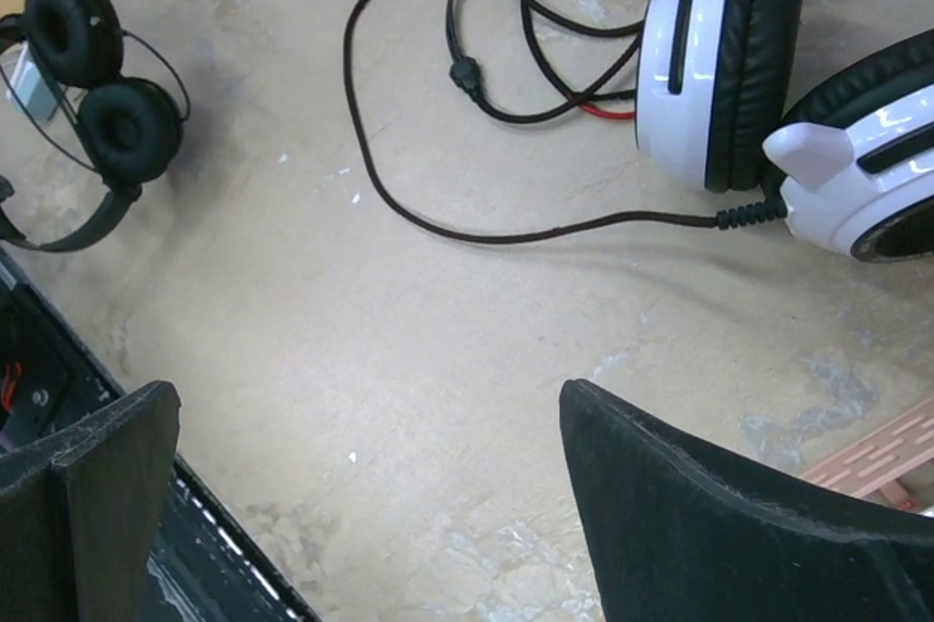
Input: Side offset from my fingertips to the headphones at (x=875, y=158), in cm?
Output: Right: 16.8 centimetres.
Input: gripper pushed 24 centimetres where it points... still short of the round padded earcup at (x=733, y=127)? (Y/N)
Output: N.
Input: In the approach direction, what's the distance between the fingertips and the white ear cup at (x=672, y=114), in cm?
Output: Approx. 14.0 centimetres.
